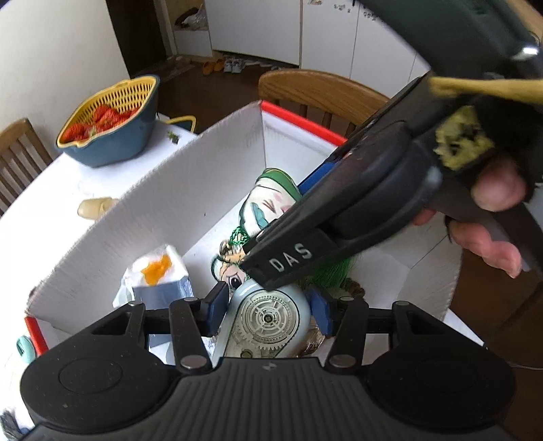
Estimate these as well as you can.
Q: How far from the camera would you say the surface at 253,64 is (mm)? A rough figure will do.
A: 2061 millimeters
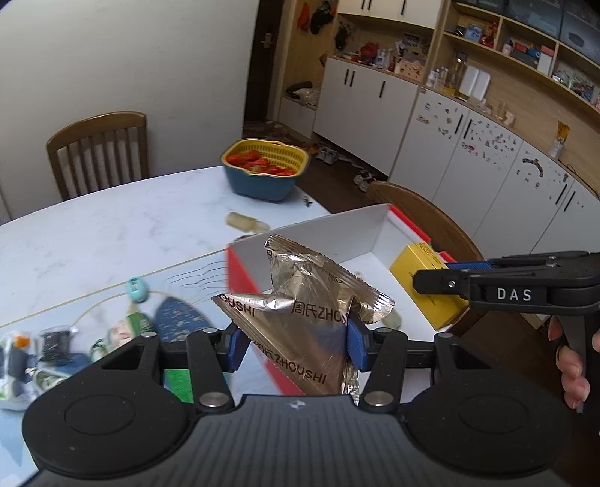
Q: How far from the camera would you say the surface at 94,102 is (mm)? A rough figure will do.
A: 818 millimeters
